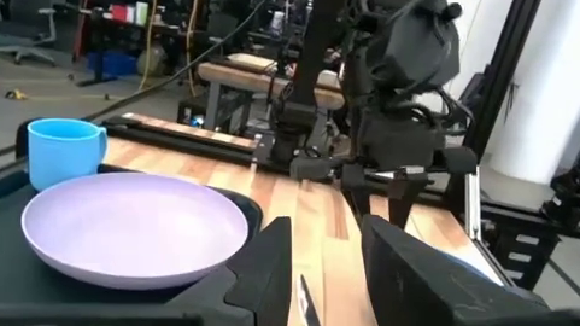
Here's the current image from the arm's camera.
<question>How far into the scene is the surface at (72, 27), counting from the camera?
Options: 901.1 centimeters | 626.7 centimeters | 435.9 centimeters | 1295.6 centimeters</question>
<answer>435.9 centimeters</answer>
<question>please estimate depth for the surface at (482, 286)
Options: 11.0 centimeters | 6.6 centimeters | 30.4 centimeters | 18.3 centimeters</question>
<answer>6.6 centimeters</answer>
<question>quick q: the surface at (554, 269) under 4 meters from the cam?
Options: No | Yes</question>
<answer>Yes</answer>
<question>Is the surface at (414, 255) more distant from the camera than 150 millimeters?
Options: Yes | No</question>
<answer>No</answer>
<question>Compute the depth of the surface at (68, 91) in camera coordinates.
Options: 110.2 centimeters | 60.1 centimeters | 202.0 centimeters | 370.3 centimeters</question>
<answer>370.3 centimeters</answer>
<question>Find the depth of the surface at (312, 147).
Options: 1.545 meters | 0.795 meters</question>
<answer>0.795 meters</answer>
